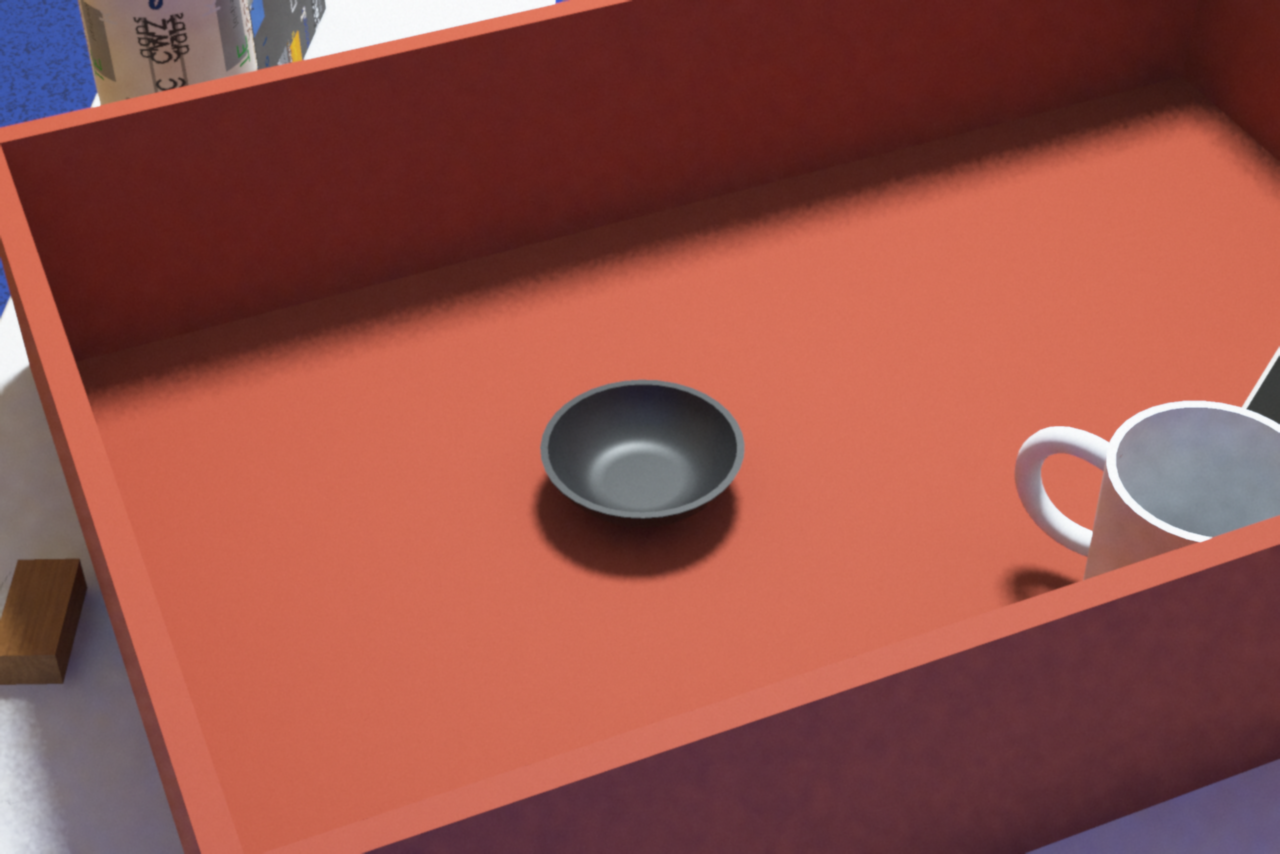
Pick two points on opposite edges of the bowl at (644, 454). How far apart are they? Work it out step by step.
Actual size ≈ 8.1 cm
Edge pixels: (541, 454), (743, 454)
Apparent size = 743 - 541 = 202 px
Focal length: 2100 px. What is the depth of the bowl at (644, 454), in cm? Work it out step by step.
Depth = focal length × actual size / apparent size = 2100 × 8.1 / 202 = 84.2 cm
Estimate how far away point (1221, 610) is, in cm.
67.6
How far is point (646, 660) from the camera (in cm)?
78.7
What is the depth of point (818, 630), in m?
0.80
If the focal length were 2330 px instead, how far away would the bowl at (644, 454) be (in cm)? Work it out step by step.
Depth = focal length × actual size / apparent size = 2330 × 8.1 / 202 = 93.4 cm
